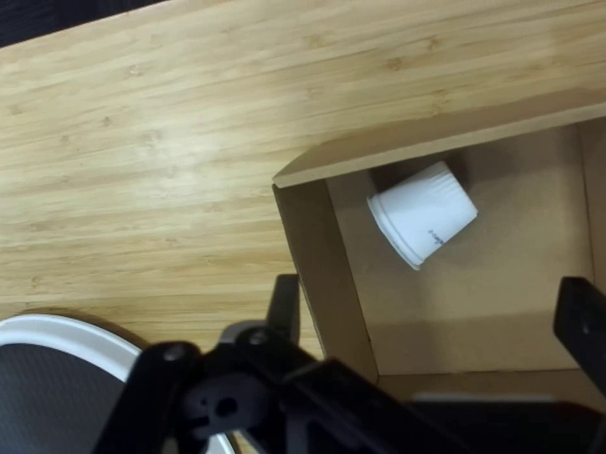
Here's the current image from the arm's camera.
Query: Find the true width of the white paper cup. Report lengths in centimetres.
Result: 4.7 centimeters
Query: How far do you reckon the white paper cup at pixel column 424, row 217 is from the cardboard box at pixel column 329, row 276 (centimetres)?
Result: 7.2 centimeters
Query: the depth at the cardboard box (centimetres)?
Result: 28.4 centimeters
